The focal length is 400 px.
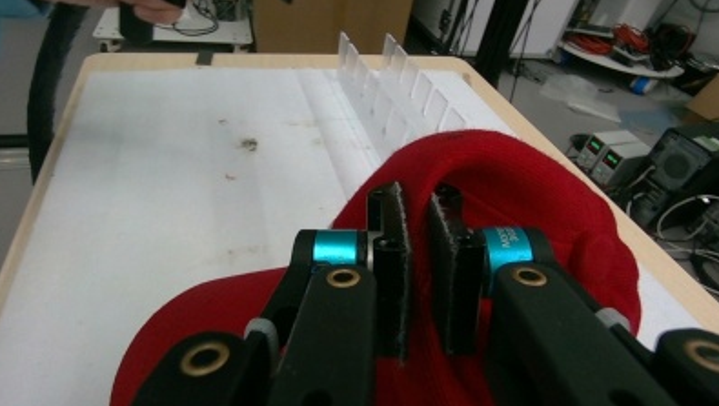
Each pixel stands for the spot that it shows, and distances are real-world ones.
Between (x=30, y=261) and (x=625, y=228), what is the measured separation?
1.770ft

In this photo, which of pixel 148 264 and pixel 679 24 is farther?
pixel 679 24

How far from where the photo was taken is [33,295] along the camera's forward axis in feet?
0.873

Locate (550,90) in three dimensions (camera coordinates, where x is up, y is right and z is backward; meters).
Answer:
(0.662, 1.122, -2.275)

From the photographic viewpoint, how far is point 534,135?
55.9 centimetres

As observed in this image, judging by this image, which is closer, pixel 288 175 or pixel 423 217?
pixel 423 217

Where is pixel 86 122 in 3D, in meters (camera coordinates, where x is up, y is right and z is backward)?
(0.082, -0.279, -0.407)

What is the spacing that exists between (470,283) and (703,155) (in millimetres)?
1590

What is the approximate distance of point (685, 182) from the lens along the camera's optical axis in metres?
1.282

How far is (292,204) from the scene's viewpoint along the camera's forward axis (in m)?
0.359

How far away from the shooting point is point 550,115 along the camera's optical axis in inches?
80.01

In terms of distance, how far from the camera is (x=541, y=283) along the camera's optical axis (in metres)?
0.068

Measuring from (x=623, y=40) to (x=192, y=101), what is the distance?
2.986m

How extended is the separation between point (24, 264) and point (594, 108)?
8.296ft

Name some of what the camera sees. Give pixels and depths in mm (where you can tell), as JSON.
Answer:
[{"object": "rack", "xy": [394, 91]}, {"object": "red cap", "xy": [530, 192], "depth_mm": 127}]

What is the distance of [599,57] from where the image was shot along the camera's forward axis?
2.504 m

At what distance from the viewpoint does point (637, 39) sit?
8.215 ft

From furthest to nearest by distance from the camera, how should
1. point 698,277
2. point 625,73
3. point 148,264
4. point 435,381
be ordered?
1. point 625,73
2. point 698,277
3. point 148,264
4. point 435,381
